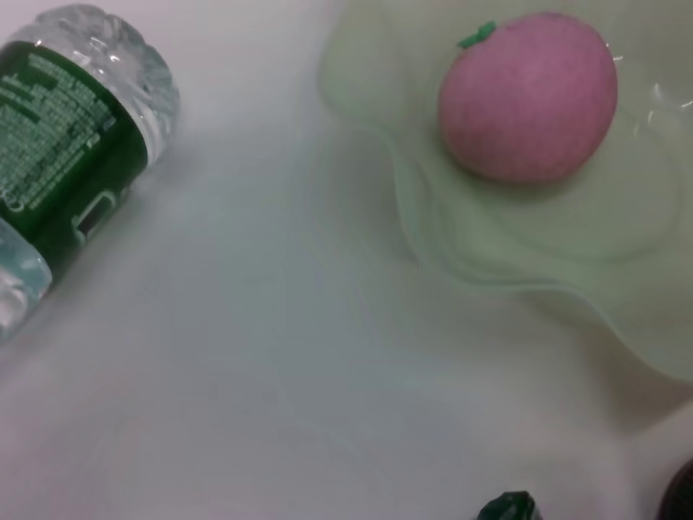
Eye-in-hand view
1. What's the distance to the point at (654, 375) from the camera position in centimetres?
23.0 cm
2. How far from the point at (341, 436) is the point at (297, 147) in centimetres?
12.2 cm
3. depth from camera for the point at (466, 467)
Use centimetres.
20.9 cm
4. What's the spatial distance between the point at (154, 291) and the point at (231, 115) in centimetres?
8.8 cm
5. does the point at (327, 209) exceed 10 cm in distance from the camera
yes
6. More than 10 cm between the camera and the point at (154, 291)?
yes
7. Depth check: is the point at (297, 147) in front of the point at (341, 436) from the camera's point of view?
no
